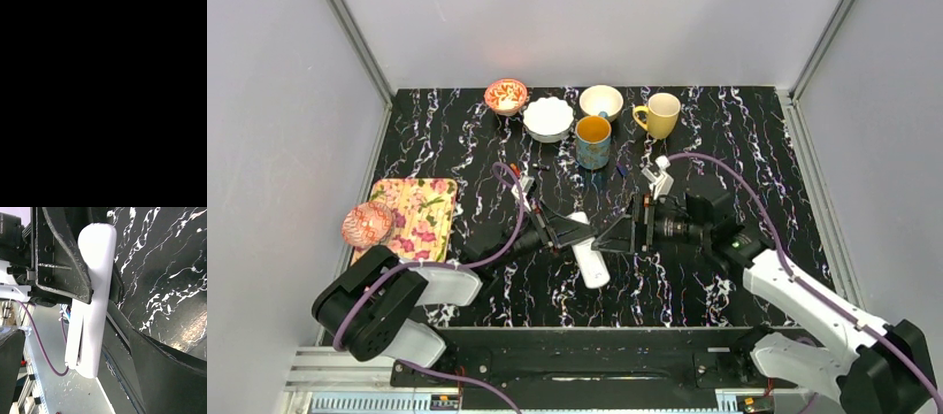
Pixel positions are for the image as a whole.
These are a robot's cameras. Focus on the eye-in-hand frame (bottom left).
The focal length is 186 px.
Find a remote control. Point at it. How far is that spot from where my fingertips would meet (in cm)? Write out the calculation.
Where the fingertips would meet: at (77, 333), depth ≈ 14.9 cm
Remote control: at (94, 293), depth ≈ 14.7 cm
Forward = object depth - fingertip depth = 14.7 - 14.9 = -0.2 cm
Right of the fingertips ≈ 1.4 cm
Down from the fingertips ≈ -3.2 cm
Total distance = √(forward² + right² + down²) = √((-0.2)² + 1.4² + (-3.2)²) = 3.5 cm
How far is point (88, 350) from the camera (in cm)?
16.6
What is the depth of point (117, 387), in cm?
39.0
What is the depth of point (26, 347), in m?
0.952
